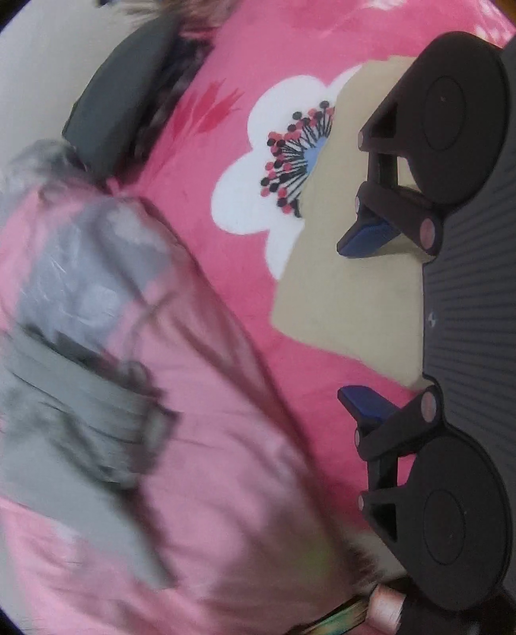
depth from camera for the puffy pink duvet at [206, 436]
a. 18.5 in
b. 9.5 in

b

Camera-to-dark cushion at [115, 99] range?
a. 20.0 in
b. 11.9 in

b

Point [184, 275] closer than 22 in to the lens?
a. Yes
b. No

a

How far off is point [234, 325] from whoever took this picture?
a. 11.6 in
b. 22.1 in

a

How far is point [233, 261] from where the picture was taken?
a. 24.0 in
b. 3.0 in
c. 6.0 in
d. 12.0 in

d

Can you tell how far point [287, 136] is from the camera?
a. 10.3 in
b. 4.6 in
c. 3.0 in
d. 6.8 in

a

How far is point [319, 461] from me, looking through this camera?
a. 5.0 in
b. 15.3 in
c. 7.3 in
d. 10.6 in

d

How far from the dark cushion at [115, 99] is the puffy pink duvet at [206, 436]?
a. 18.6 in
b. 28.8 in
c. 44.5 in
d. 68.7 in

a

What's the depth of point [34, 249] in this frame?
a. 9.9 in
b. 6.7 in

a

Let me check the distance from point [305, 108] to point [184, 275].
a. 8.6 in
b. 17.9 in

a

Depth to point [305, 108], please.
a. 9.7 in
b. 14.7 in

a

